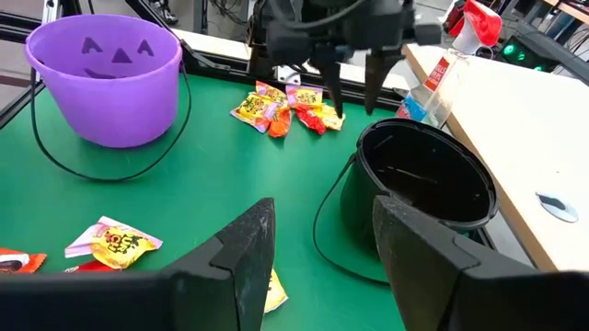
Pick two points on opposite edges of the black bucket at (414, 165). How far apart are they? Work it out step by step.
Physical size ≈ 19.1 cm
Opposite edges: (341, 193), (482, 163)
Apparent size = √((482 − 341)² + (193 − 163)²) = 144 px
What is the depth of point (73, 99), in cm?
35.5
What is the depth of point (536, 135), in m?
0.726
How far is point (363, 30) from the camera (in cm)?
27.5
